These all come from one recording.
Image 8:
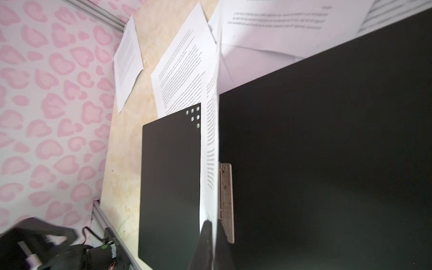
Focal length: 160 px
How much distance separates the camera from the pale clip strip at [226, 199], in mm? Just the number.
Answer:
222
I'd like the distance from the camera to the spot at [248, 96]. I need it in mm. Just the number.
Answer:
225
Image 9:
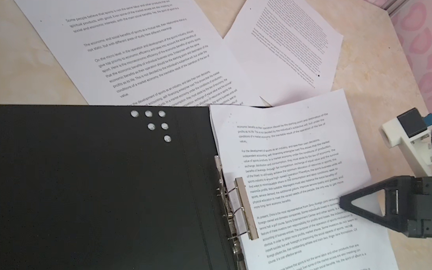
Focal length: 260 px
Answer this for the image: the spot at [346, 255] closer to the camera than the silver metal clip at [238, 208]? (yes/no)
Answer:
No
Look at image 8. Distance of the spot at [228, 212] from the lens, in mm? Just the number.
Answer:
220
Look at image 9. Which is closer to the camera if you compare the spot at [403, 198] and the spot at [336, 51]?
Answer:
spot at [403, 198]
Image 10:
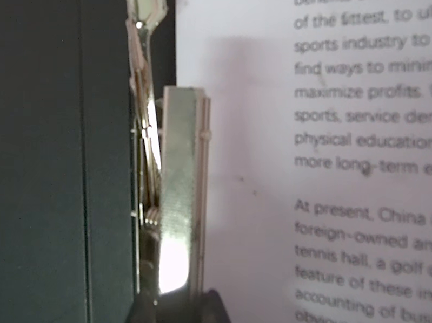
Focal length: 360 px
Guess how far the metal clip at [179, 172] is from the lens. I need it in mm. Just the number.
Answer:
88
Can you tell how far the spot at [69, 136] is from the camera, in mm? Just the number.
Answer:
122
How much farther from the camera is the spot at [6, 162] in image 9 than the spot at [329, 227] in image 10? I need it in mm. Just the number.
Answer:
150
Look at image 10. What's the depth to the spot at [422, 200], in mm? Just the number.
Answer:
93
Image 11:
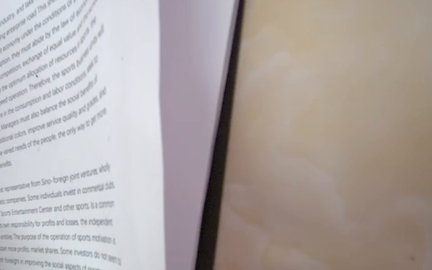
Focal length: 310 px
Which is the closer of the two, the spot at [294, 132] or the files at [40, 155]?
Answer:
spot at [294, 132]
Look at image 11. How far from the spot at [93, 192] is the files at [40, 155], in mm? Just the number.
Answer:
37
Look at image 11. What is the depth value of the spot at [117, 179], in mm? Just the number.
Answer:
116
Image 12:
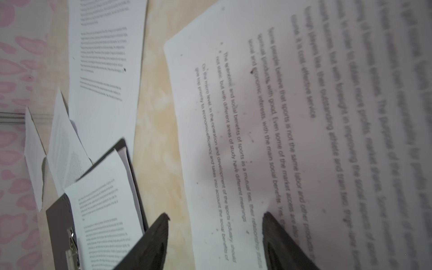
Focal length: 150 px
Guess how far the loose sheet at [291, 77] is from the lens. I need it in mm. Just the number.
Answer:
86
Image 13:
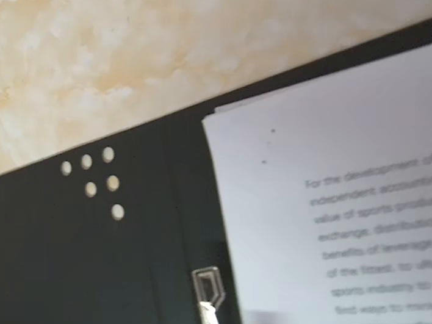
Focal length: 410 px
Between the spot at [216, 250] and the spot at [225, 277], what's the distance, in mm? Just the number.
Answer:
11
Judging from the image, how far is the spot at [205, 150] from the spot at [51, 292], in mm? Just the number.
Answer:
118
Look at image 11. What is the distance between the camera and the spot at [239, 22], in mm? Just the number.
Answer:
114
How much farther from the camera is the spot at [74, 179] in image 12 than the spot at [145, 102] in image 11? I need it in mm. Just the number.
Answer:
184
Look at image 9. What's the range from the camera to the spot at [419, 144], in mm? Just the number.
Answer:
299
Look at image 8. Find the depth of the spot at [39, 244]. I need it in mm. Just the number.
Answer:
211
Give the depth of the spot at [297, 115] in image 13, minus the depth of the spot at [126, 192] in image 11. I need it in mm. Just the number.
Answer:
68
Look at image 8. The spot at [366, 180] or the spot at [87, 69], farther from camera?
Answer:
spot at [87, 69]
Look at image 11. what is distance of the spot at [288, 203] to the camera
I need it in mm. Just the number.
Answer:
104
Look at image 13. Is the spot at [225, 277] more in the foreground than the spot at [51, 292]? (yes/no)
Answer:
Yes
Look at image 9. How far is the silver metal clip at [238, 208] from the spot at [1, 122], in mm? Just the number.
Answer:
229
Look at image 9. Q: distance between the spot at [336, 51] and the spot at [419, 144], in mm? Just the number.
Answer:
307
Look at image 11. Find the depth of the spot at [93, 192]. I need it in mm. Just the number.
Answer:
121
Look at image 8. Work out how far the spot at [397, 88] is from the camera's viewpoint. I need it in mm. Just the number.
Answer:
134
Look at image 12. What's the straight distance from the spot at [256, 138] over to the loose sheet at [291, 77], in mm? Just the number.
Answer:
39
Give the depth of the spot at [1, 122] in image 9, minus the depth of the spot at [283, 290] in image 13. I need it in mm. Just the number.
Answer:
84
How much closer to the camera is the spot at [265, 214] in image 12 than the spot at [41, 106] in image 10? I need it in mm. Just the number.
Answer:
34
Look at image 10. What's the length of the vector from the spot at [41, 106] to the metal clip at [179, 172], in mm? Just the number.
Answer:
68
